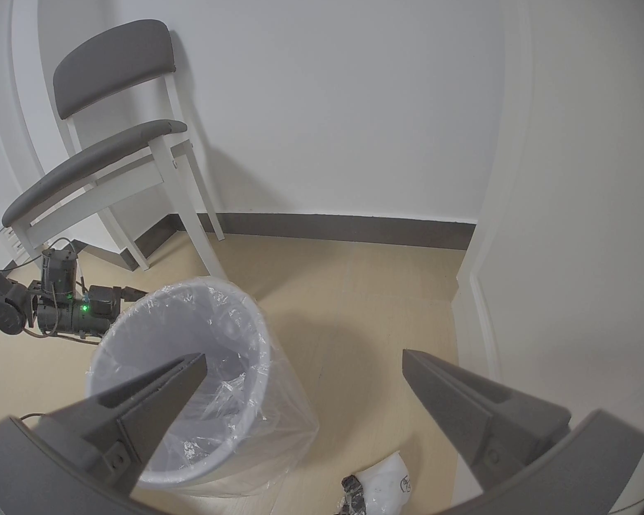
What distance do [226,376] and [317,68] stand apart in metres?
0.630

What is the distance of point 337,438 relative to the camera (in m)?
0.291

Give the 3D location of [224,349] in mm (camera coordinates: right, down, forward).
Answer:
(-145, 141, 291)

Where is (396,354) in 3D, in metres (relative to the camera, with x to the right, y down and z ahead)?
(0.150, 0.192, 0.398)

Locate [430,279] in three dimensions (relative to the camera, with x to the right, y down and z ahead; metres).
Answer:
(0.283, 0.058, 0.529)

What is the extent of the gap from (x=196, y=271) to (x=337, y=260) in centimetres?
46.6

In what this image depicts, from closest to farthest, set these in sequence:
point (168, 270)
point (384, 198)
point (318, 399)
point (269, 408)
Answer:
1. point (269, 408)
2. point (318, 399)
3. point (384, 198)
4. point (168, 270)

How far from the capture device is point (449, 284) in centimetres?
50.9

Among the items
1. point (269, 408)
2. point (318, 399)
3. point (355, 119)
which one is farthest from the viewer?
point (355, 119)

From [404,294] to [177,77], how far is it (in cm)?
88.4

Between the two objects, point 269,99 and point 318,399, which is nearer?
point 318,399

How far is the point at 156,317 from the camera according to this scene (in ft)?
0.774

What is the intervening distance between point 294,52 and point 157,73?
387 millimetres

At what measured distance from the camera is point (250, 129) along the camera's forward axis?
1.673 ft

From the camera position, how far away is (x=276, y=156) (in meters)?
0.551

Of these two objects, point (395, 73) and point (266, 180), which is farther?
point (266, 180)

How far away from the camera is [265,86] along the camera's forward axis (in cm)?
42.3

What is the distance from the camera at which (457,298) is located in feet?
1.384

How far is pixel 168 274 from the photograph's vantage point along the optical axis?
2.088 feet

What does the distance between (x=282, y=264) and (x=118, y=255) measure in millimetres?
673

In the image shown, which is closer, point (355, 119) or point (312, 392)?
point (312, 392)

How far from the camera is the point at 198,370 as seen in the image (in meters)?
0.077

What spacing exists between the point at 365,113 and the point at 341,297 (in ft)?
1.443
